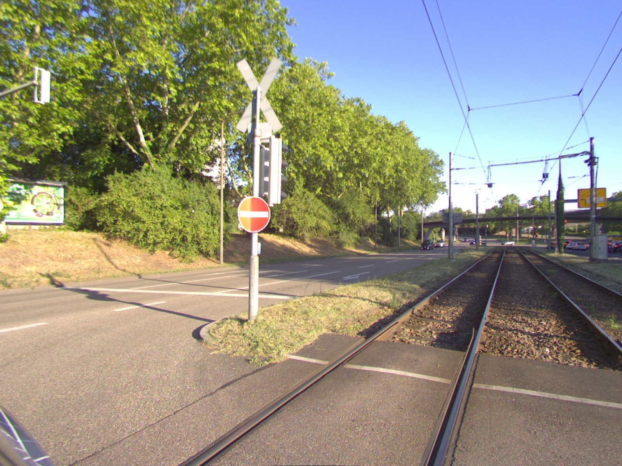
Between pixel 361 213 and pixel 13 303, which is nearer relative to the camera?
pixel 13 303

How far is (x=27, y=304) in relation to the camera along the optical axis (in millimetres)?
10680

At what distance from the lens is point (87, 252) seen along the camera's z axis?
70.4 feet

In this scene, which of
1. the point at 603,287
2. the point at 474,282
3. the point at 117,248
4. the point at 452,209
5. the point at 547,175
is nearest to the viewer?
the point at 603,287

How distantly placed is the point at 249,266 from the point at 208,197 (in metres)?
5.52

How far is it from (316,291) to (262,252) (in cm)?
2248

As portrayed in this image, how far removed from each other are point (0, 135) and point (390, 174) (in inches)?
1690

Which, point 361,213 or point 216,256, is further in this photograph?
point 361,213

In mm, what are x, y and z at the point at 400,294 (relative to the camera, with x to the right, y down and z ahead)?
(2508, 1668, 10835)

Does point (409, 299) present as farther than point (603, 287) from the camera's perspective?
No

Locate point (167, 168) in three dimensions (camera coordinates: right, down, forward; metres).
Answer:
(-9.90, -4.35, 26.99)

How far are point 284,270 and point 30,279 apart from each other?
11685 mm

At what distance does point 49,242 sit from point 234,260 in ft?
38.3

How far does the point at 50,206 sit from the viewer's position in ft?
85.8

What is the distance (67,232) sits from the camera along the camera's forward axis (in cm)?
2352

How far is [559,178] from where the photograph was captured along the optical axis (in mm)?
39126

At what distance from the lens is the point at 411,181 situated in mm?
64926

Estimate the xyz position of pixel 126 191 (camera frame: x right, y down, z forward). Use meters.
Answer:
(-11.00, -2.43, 23.32)

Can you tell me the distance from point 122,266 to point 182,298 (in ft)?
40.2

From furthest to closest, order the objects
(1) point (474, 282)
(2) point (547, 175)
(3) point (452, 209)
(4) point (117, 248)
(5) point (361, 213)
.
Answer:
(5) point (361, 213), (3) point (452, 209), (2) point (547, 175), (4) point (117, 248), (1) point (474, 282)

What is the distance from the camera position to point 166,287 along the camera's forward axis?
47.2 ft

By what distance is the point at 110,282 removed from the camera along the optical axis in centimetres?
1679

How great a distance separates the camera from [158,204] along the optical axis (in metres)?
23.9
